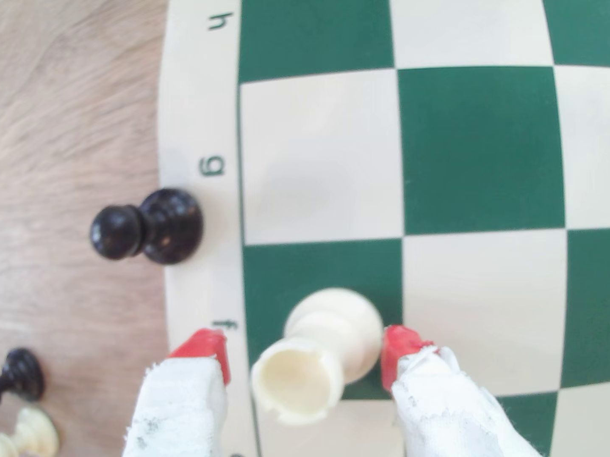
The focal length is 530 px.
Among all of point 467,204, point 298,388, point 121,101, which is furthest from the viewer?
point 121,101

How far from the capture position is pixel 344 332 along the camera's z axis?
10.0 centimetres

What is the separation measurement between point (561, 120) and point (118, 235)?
0.321ft

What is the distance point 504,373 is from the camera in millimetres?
108

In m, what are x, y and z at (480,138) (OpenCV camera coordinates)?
(0.038, -0.020, 0.108)

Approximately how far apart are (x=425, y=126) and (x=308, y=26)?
0.037 metres

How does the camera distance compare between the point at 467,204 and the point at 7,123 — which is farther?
the point at 7,123

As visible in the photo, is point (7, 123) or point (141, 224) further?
point (7, 123)

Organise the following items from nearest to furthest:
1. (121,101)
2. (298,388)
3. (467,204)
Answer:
(298,388), (467,204), (121,101)

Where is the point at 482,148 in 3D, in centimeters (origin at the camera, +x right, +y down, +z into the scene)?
(3.8, -1.8, 10.8)

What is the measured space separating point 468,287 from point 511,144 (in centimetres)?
3.3

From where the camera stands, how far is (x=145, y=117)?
0.128m

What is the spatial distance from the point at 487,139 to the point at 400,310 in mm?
43

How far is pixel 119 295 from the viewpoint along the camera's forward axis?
0.434ft

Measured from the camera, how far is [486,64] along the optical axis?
0.350ft

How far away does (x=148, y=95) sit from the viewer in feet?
0.419

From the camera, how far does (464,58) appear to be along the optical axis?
0.108m

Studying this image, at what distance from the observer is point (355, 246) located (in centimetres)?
11.5

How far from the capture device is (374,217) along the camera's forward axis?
11.4 centimetres

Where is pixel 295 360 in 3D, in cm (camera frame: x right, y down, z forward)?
(-0.2, 2.2, 8.6)

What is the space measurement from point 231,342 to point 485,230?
0.213ft
